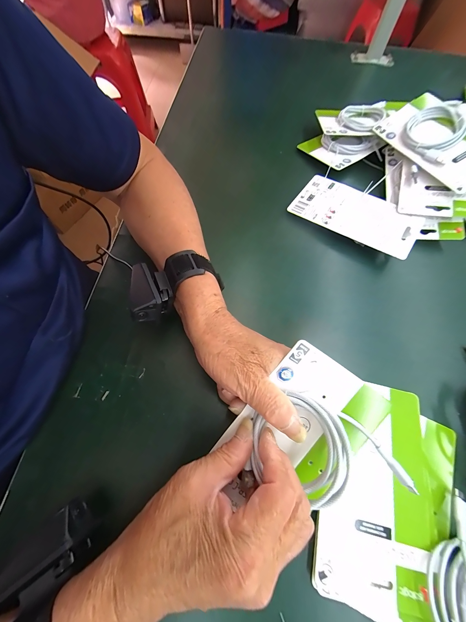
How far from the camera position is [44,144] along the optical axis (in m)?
0.193

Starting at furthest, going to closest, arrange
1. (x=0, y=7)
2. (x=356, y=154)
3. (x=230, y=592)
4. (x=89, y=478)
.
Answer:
(x=356, y=154)
(x=89, y=478)
(x=0, y=7)
(x=230, y=592)

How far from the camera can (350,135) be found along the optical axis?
1.341 ft

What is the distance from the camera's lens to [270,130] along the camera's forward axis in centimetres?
49.6

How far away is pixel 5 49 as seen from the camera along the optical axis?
0.510 feet

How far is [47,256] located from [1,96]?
10.6 centimetres

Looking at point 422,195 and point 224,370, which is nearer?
point 224,370

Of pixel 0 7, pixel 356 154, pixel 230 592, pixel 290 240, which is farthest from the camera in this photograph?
pixel 290 240

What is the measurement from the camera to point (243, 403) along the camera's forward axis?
0.211 m

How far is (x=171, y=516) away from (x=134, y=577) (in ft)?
0.114

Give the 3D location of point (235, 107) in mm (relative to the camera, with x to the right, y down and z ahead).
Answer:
(5, -462, 542)

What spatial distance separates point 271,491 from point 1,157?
285 mm

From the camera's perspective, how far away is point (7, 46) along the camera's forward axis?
15.7 cm

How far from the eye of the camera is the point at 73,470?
0.242 m

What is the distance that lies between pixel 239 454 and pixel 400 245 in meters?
0.326

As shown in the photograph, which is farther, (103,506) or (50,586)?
(103,506)

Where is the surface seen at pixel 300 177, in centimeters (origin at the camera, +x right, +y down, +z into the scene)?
(13.8, -27.2, 48.5)

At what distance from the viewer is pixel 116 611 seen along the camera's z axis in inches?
5.52

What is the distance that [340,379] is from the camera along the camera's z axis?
0.664 feet

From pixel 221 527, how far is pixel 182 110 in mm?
803

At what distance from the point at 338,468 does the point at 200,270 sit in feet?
0.675

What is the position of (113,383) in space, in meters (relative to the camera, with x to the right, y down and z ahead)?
(-0.134, 0.081, 0.266)

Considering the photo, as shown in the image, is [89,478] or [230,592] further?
[89,478]
